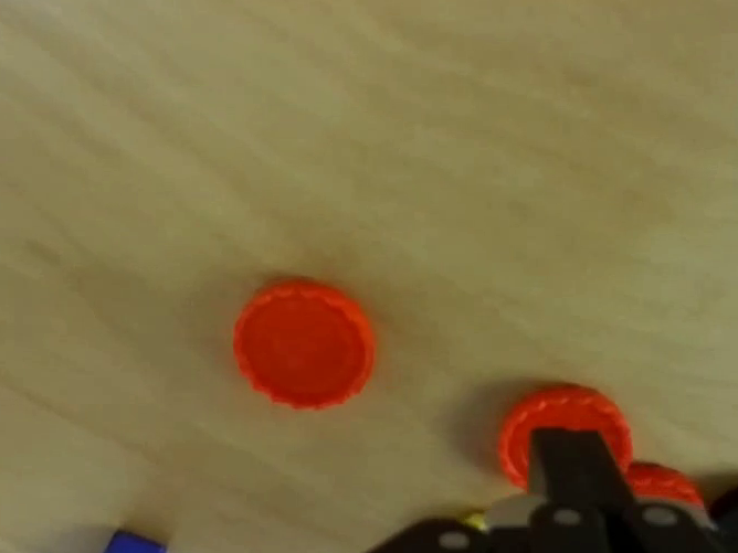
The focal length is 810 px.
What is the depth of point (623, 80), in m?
0.151
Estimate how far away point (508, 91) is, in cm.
15.4
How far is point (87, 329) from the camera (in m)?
0.190
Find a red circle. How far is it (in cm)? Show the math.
Position in the image: (305, 346)
Edges: (236, 322), (373, 367)
Size in the image = √((373 − 236)² + (367 − 322)²) = 144 px
Real size ≈ 3.2 cm
Distance from the camera = focal length × real size ÷ size in the image = 810 × 3.2 ÷ 144 = 18.0 cm
